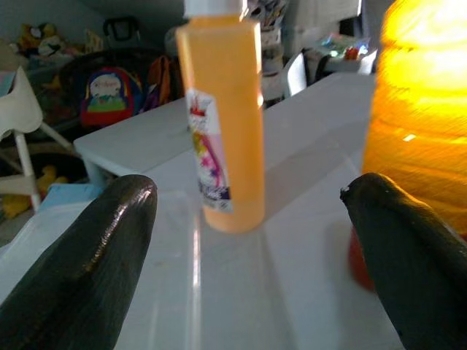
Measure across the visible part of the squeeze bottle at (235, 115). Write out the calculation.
Real span ≈ 5.2 cm
Edge pixels: (188, 117), (262, 114)
Span in the image = √((262 - 188)² + (117 - 114)²) = 74 px
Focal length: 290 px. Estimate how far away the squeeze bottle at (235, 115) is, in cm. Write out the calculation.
Depth = focal length · real span / span in the image = 290 · 5.2 / 74 = 20.4 cm
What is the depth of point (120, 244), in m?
0.07
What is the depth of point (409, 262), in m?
0.07
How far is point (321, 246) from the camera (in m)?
0.22
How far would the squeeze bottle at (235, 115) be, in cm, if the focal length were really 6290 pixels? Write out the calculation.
Depth = focal length · real span / span in the image = 6290 · 5.2 / 74 = 442.0 cm
